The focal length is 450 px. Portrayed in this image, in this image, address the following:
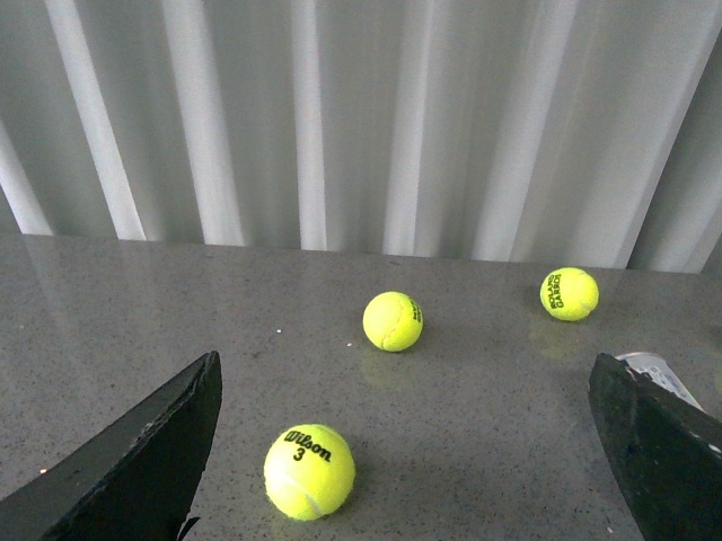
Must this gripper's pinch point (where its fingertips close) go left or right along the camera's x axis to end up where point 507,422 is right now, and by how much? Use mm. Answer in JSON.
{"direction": "right", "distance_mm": 136}

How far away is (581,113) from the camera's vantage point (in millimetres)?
609

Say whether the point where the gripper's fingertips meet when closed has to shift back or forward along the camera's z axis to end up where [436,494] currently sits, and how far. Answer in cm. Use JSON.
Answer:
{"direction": "forward", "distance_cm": 27.1}

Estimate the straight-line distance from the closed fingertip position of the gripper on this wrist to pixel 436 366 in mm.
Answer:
418

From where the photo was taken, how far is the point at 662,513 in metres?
0.079

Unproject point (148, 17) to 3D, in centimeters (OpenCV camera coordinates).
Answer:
(-27.1, -33.2, 56.9)

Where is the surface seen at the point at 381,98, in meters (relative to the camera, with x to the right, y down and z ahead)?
(0.029, -0.242, 0.608)

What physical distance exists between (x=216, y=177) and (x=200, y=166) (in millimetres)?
28

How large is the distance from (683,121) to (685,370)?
1.117 ft

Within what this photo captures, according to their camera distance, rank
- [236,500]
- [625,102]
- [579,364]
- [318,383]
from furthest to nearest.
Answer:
1. [625,102]
2. [579,364]
3. [318,383]
4. [236,500]

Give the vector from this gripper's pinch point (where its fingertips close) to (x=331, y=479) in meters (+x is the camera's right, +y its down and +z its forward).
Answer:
(-0.030, 0.126, 0.225)

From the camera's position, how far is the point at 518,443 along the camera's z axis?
0.421 metres

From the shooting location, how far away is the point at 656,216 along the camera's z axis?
27.24 inches

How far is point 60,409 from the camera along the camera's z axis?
0.426 meters

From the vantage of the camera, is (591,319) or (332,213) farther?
(332,213)

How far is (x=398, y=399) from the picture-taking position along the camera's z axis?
18.13 inches

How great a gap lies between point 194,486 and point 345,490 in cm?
28.0

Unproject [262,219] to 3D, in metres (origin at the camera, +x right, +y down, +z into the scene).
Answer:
(-0.158, -0.093, 0.726)

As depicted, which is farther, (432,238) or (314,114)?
(432,238)

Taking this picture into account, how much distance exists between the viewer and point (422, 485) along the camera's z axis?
37.9 centimetres

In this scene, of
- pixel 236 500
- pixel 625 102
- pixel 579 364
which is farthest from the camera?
pixel 625 102

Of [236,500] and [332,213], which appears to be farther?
[332,213]

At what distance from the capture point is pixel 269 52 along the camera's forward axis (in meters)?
0.589

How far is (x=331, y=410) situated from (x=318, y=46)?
1.419 feet

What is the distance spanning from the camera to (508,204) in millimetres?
667

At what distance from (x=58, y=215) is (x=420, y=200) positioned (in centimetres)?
59.3

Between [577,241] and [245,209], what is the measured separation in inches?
20.85
